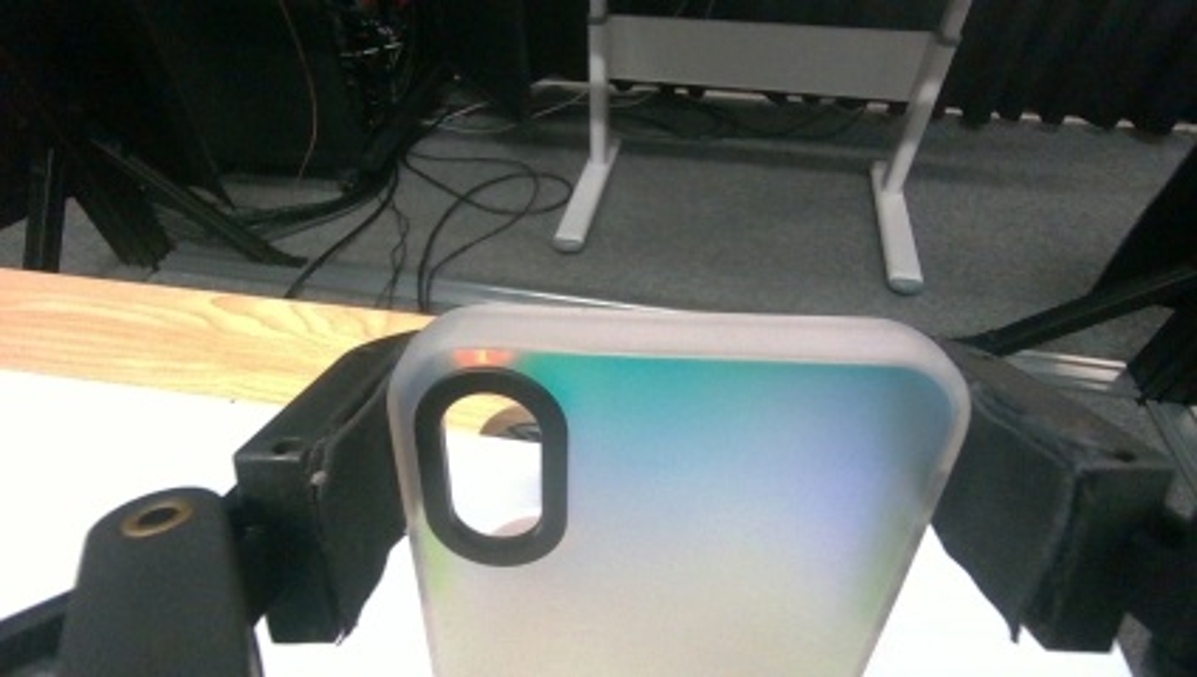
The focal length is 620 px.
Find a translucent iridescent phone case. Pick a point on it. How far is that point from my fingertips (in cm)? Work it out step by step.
Where the fingertips would meet: at (646, 372), depth ≈ 11.2 cm
Translucent iridescent phone case: at (755, 432), depth ≈ 7.0 cm
Forward = object depth − fingertip depth = 7.0 − 11.2 = -4.2 cm
Right of the fingertips ≈ 0.9 cm
Down from the fingertips ≈ 0.5 cm
Total distance = √(forward² + right² + down²) = √((-4.2)² + 0.9² + 0.5²) = 4.3 cm
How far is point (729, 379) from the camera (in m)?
0.068
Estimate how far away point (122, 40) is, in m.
1.151
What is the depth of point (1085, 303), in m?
1.000
